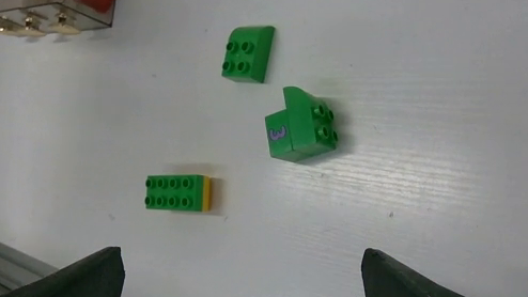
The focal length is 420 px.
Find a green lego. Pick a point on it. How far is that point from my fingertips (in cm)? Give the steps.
Where the fingertips would meet: pixel (240, 259), depth ≈ 14.9 cm
Green lego: pixel (249, 47), depth ≈ 33.2 cm
Ahead = object depth - fingertip depth = 33.2 - 14.9 = 18.3 cm
Right of the fingertips ≈ 0.0 cm
Down from the fingertips ≈ -14.4 cm
Straight-line distance = sqrt(ahead^2 + right^2 + down^2) = sqrt(18.3^2 + 0.0^2 + (-14.4)^2) = 23.3 cm
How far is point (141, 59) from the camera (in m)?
0.445
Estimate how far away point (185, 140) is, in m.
0.402
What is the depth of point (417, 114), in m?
0.276
